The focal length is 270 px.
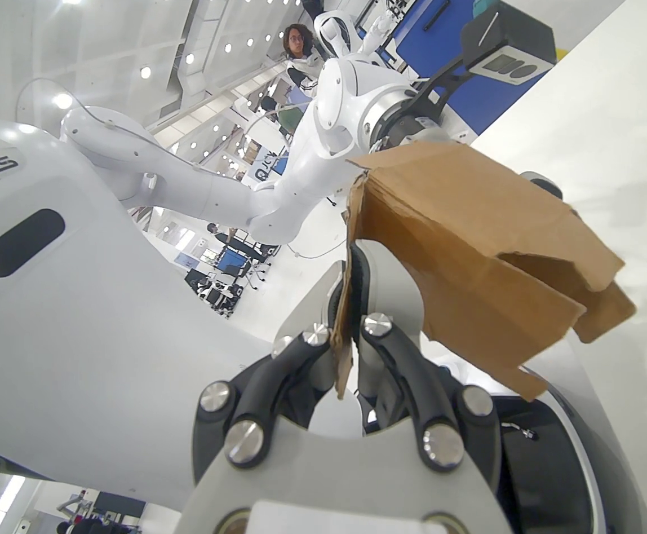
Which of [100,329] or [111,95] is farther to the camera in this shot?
[111,95]

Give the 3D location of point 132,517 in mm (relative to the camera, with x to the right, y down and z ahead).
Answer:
(-2344, 3078, 3209)

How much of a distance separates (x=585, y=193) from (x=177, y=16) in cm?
628.2

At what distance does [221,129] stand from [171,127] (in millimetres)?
999

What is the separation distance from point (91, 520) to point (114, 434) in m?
4.553

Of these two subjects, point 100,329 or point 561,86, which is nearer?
point 100,329

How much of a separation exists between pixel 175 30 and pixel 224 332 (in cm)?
628.0

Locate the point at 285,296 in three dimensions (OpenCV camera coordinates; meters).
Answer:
(-0.492, 0.397, 3.881)

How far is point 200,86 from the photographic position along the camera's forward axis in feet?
17.686

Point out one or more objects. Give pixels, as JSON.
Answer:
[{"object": "cardboard", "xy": [467, 239]}]

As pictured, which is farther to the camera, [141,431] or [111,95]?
[111,95]

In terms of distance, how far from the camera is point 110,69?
389.9 cm

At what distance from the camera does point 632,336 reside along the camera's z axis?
218 mm

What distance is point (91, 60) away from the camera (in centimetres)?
355.9

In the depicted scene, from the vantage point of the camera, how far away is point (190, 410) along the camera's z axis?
10.80 inches

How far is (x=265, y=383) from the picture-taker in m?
0.072

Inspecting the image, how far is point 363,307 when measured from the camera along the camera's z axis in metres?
0.101

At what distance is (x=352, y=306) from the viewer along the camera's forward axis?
0.369 ft
